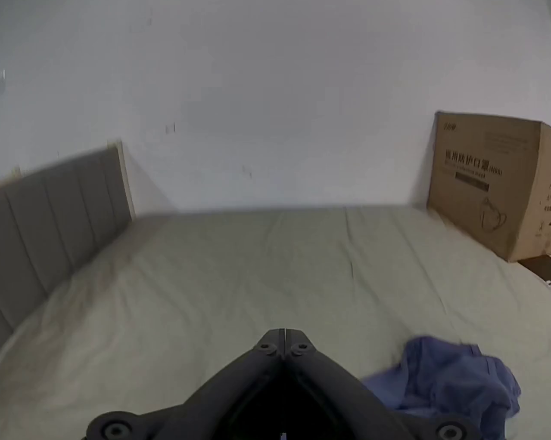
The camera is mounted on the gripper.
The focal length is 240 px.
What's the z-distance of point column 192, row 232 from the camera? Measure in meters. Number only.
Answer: 0.874
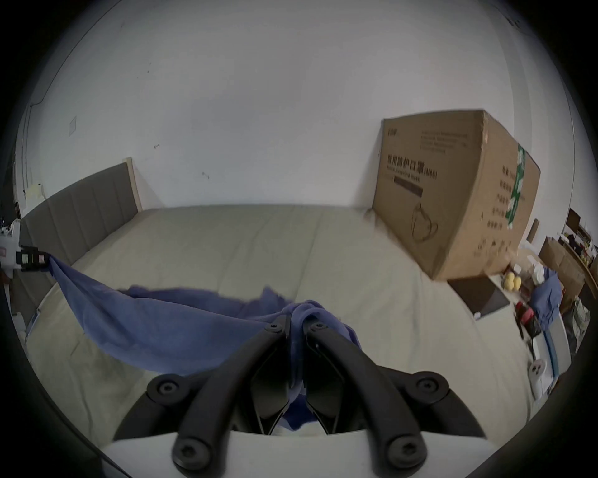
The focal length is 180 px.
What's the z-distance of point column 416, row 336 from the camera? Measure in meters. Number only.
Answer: 0.276
